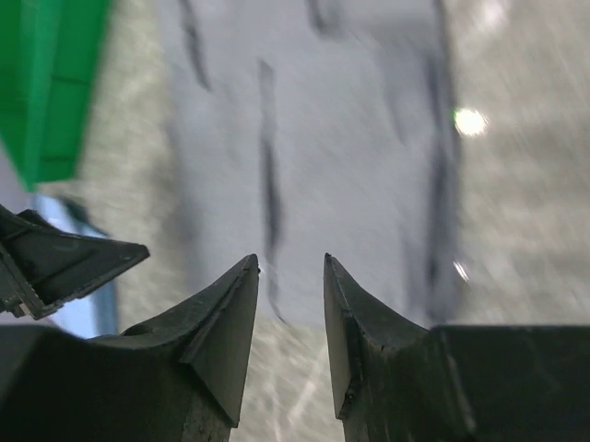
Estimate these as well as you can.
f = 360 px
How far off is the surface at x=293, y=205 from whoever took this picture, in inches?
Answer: I'd say 11.6 inches.
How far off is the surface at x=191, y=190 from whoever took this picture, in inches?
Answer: I'd say 14.6 inches.
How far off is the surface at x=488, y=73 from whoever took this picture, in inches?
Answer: I'd say 7.7 inches.
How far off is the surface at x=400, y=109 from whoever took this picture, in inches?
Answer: I'd say 9.0 inches.
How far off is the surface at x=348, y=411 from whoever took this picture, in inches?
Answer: I'd say 2.8 inches.
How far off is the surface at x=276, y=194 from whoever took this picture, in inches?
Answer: I'd say 11.9 inches.
